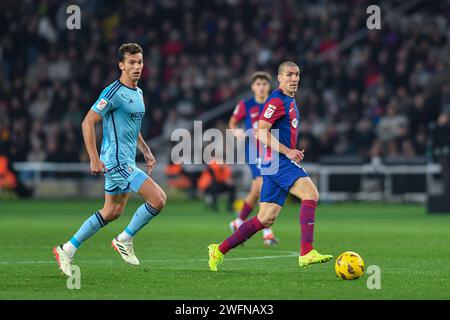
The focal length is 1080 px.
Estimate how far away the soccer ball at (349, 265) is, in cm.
1033.6
